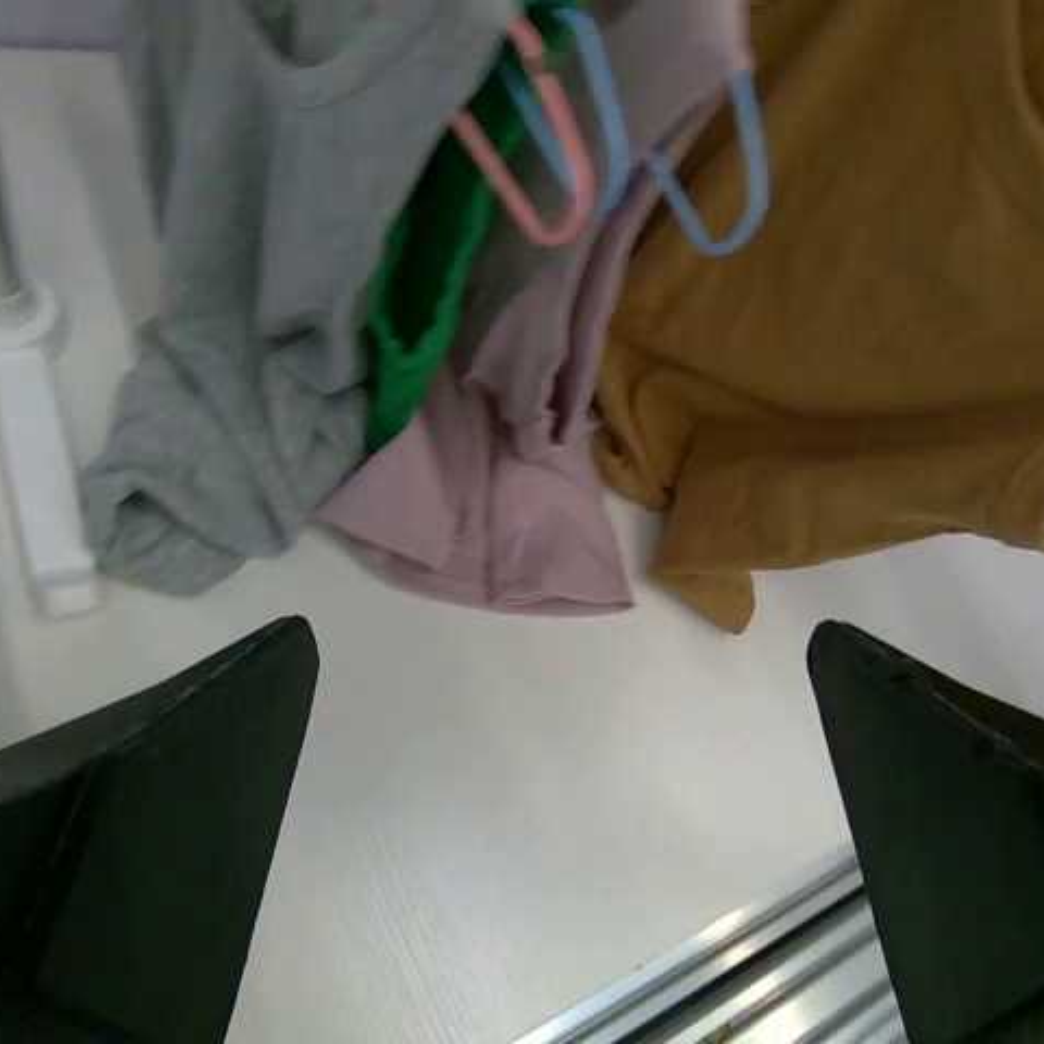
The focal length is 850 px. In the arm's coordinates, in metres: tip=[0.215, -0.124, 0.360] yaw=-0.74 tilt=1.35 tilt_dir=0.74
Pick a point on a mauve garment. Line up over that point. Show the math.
Mauve garment: pixel (477, 510)
Where the gripper would land: (322, 845)
Error right in the image ≈ 0.065 m
Error up in the image ≈ 0.203 m
Image right, in the arm's axes = (cos(yaw), sin(yaw)) = (cos(-0.74), sin(-0.74)) = (0.738, -0.674)
Image up, in the arm's axes = (-sin(yaw), cos(yaw)) = (0.674, 0.738)
Move = error right * image right + error up * image up = 0.065 * (0.738, -0.674) + 0.203 * (0.674, 0.738) = (0.185, 0.106) m
New position = tip + move = (0.215, -0.124) + (0.185, 0.106) = (0.400, -0.018) m
Length of the move = sqrt(0.185^2 + 0.106^2) = 0.213 m
Already lined up (within 0.02 m)? 0.213 >= 0.02, so no
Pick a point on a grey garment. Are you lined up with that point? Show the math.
Grey garment: pixel (283, 164)
Where the gripper would land: (322, 845)
Error right in the image ≈ -0.078 m
Error up in the image ≈ 0.262 m
Image right, in the arm's axes = (cos(yaw), sin(yaw)) = (cos(-0.74), sin(-0.74)) = (0.738, -0.674)
Image up, in the arm's axes = (-sin(yaw), cos(yaw)) = (0.674, 0.738)
Move = error right * image right + error up * image up = -0.078 * (0.738, -0.674) + 0.262 * (0.674, 0.738) = (0.119, 0.246) m
New position = tip + move = (0.215, -0.124) + (0.119, 0.246) = (0.334, 0.122) m
Length of the move = sqrt(0.119^2 + 0.246^2) = 0.273 m
Lined up (within 0.02 m)? 0.273 >= 0.02, so no
